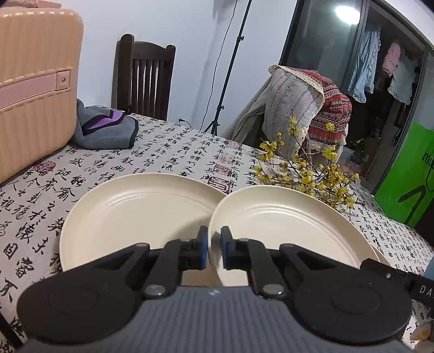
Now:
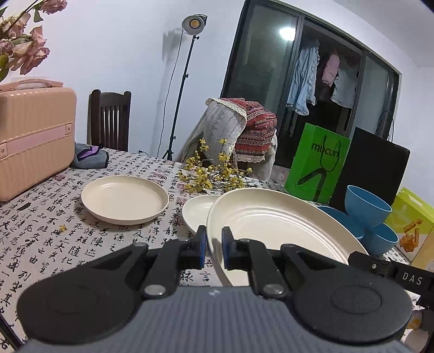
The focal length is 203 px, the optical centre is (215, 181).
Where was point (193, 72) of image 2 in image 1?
[249, 36]
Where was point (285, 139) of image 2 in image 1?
hidden
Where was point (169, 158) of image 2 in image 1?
[215, 132]
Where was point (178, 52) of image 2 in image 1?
[234, 9]
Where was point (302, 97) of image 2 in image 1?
[361, 83]
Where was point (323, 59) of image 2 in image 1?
[383, 45]
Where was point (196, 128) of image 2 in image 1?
[256, 99]
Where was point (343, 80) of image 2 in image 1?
[401, 72]
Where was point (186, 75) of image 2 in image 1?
[241, 37]
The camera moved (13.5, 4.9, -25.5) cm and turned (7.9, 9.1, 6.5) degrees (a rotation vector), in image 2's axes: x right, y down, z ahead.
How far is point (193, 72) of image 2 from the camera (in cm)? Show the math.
Same point in image 1: (249, 36)
Lens distortion: too large to triangulate
Estimated depth ≈ 172.0 cm
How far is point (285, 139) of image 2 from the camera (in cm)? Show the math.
Same point in image 1: hidden, so can't triangulate
Estimated depth ≈ 322.1 cm
